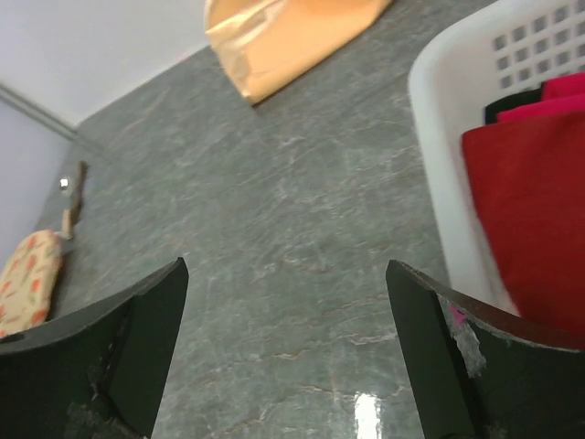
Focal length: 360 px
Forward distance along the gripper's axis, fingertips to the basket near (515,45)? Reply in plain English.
Along the gripper's pointing direction, the basket near (515,45) lies ahead of the fingertips by 13.5 centimetres.
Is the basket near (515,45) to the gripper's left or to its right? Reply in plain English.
To bring the tool in line with the basket near (515,45), nudge it right.
